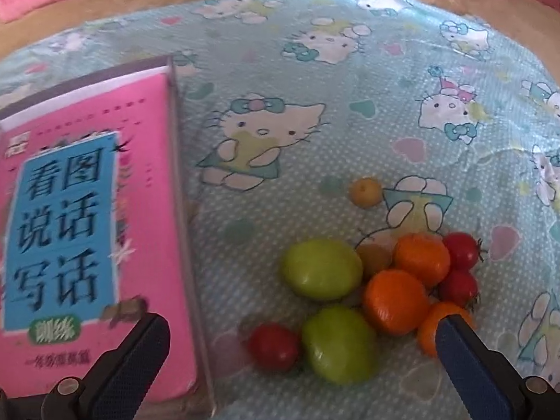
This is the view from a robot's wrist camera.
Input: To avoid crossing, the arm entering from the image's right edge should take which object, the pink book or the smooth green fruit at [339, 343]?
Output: The smooth green fruit.
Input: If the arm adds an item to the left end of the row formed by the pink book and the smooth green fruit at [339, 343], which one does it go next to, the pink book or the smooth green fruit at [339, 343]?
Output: The pink book.
